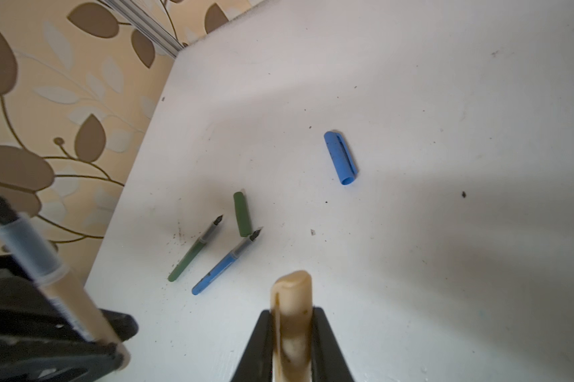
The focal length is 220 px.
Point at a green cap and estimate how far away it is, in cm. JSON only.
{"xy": [242, 214], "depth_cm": 27.0}
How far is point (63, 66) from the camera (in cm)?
51.0
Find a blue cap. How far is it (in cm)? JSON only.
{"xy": [340, 157], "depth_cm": 21.4}
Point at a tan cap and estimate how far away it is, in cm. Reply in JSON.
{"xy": [292, 312], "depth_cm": 8.2}
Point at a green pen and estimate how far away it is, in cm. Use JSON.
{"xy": [192, 251], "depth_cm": 30.5}
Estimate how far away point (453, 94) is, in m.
0.184
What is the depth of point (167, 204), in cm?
40.5
